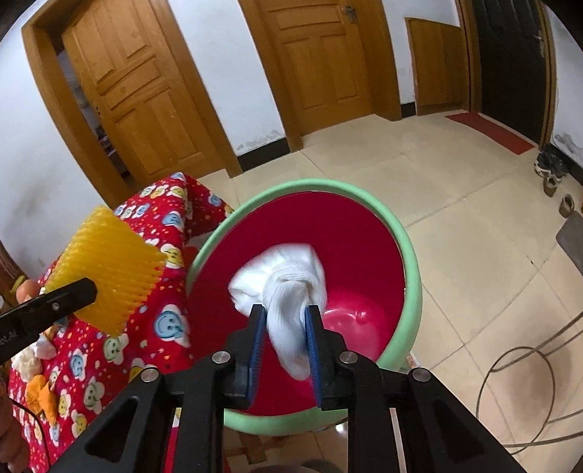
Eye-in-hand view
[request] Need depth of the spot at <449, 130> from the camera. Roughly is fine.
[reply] It's roughly 1.37 m from the lens.
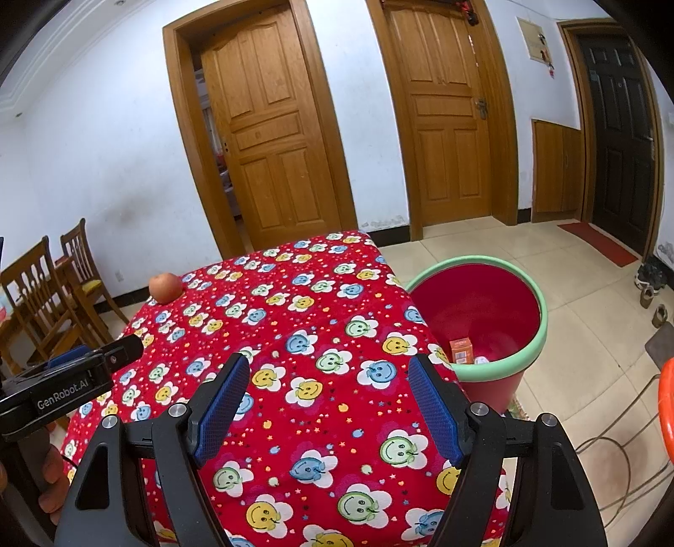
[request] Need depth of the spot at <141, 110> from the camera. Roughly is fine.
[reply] It's roughly 1.07 m from the lens.
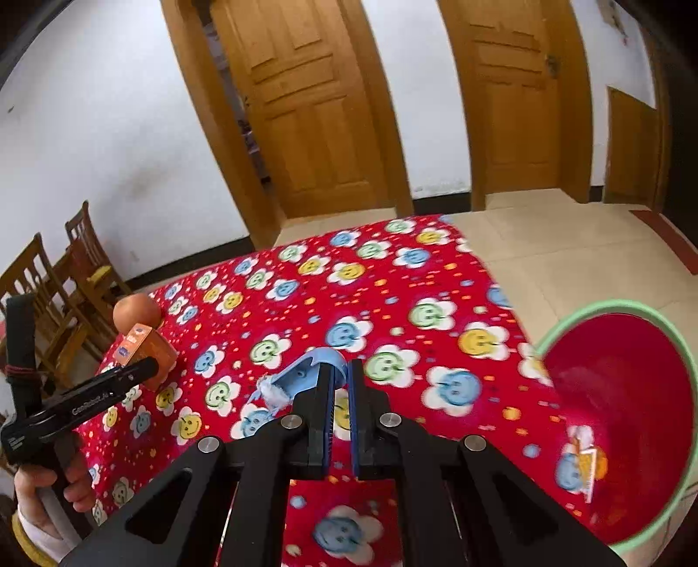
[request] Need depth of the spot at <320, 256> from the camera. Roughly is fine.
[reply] It's roughly 0.33 m from the lens.
